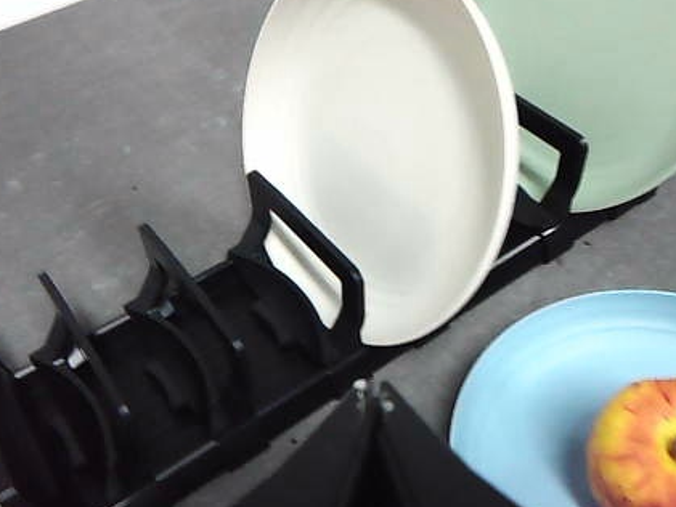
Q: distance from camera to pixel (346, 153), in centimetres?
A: Its depth is about 41.1 cm.
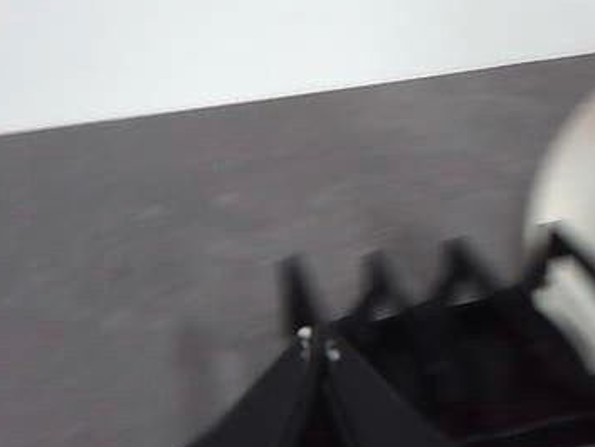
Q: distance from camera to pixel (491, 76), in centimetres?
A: Its depth is about 84.9 cm.
